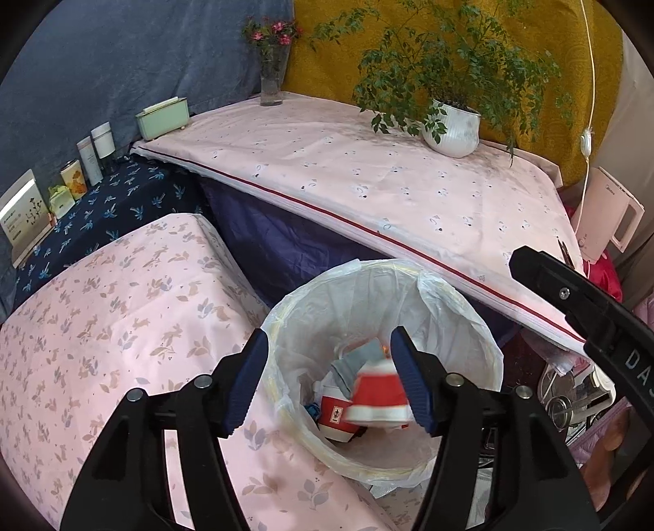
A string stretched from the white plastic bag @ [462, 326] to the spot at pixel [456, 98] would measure 0.610 metres.
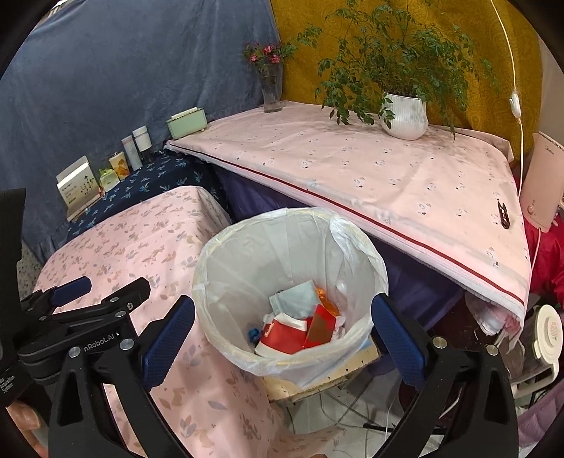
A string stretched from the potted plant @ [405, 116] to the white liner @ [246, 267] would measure 0.578 metres.
